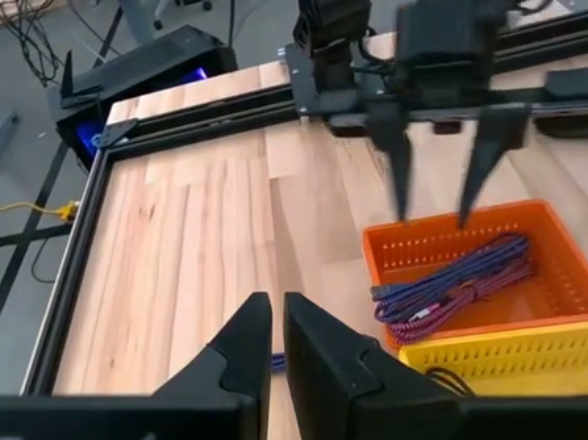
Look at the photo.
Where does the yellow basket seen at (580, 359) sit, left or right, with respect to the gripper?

Right.

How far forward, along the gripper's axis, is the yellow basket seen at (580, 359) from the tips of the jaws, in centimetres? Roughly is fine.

16cm.

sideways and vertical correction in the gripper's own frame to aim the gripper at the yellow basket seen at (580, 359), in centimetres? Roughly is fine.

Right by 24cm and down by 13cm.

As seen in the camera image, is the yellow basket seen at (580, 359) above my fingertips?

No.

